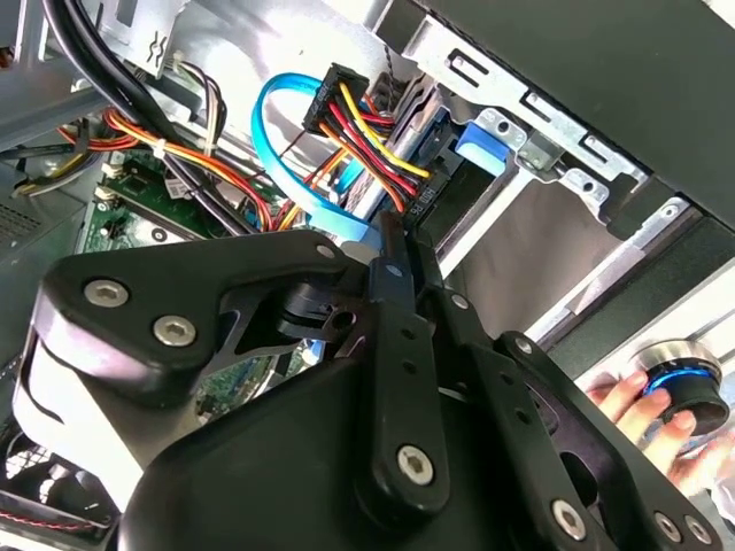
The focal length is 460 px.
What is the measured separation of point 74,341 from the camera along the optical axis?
0.223ft

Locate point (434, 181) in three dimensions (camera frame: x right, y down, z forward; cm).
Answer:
(2.3, -3.0, 15.3)

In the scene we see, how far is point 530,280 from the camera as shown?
23.4 centimetres

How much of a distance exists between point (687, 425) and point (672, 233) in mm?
276

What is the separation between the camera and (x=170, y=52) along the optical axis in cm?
28.6

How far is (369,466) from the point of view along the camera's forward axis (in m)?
0.06

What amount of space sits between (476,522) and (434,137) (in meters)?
0.12

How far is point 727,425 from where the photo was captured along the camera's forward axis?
1.199 ft

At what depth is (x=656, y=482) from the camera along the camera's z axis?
0.09 meters

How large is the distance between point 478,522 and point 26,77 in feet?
0.79

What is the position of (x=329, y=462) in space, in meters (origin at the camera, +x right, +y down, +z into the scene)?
(-0.006, 0.028, 0.067)

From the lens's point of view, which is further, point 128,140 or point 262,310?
point 128,140

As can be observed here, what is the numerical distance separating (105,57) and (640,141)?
0.20 m

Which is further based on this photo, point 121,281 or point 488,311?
point 488,311

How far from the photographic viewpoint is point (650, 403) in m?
0.36

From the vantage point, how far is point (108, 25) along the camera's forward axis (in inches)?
8.91

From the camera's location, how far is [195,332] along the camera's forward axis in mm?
75

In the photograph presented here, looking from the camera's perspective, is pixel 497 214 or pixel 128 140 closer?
pixel 497 214

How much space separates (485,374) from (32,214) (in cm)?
34.2

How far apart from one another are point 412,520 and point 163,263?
62 millimetres

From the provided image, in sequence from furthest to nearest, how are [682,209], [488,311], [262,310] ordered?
[488,311] → [682,209] → [262,310]

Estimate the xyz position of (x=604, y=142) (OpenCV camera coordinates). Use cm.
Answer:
(6.9, -3.8, 13.1)

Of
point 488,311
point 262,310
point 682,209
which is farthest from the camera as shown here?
point 488,311
